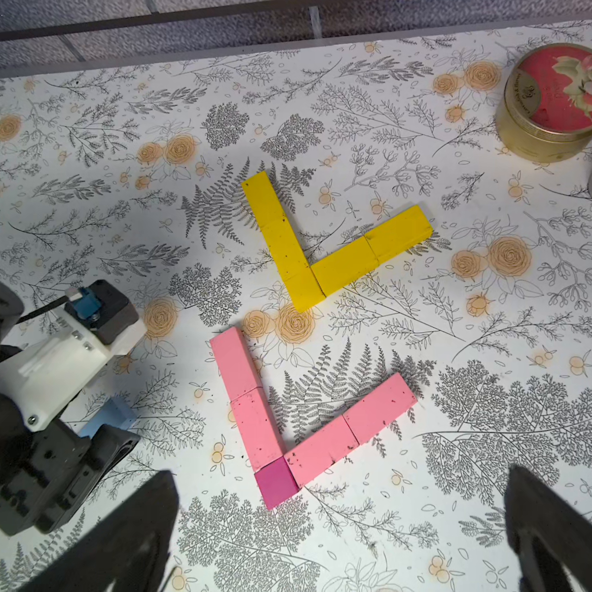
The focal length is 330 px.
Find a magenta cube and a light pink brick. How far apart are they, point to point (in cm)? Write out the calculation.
Magenta cube: pixel (275, 477), depth ≈ 28.5 cm
Light pink brick: pixel (229, 346), depth ≈ 32.0 cm
Gap in the image plane ≈ 11.2 cm
Depth gap = 32.0 − 28.5 = 3.5 cm
Distance = √(gap in the image plane² + depth gap²) = √(11.2² + 3.5²) = 11.7 cm
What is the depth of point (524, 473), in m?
0.088
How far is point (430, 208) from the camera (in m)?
0.346
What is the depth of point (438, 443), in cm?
29.0
